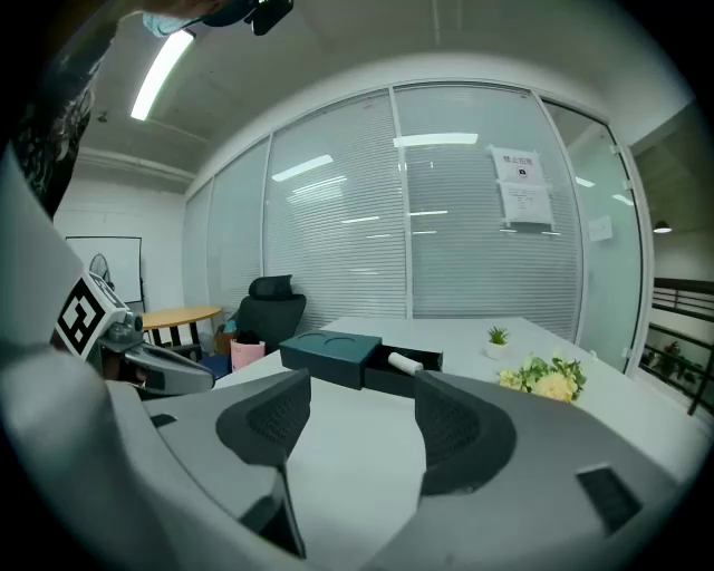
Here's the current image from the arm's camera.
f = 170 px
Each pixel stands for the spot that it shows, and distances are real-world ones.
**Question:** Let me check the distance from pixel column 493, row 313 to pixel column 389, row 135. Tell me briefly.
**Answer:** 127.9 centimetres or so.

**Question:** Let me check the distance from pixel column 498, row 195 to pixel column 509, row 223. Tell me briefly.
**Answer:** 17.2 centimetres or so.

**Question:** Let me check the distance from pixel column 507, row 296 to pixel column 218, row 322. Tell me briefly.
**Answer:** 265.7 centimetres or so.

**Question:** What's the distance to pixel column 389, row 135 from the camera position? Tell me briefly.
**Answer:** 88.3 centimetres from the camera.

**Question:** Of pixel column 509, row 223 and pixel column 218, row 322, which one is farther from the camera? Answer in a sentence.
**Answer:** The more distant is pixel column 218, row 322.

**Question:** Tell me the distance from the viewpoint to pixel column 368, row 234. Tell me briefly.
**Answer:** Somewhere near 98.1 centimetres.

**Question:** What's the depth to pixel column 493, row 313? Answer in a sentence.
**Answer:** I'd estimate 78.2 centimetres.

